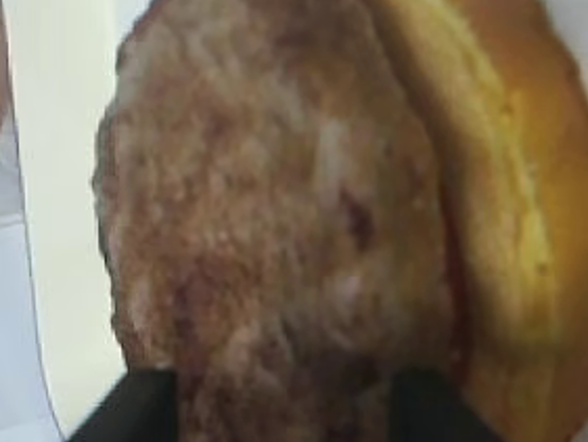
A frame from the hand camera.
(1) In this picture, how far from the camera is pixel column 342, row 63? Tell me briefly.
Solution: Estimated at 12.5 centimeters.
(2) In this picture, how far from the camera is pixel column 432, row 26? Tell me briefly.
Solution: Estimated at 13.1 centimeters.
(3) In this picture, how far from the camera is pixel column 417, row 355? Tell me briefly.
Solution: Estimated at 12.7 centimeters.
(4) In this picture, how far from the camera is pixel column 317, row 116? Tell me briefly.
Solution: Estimated at 12.4 centimeters.
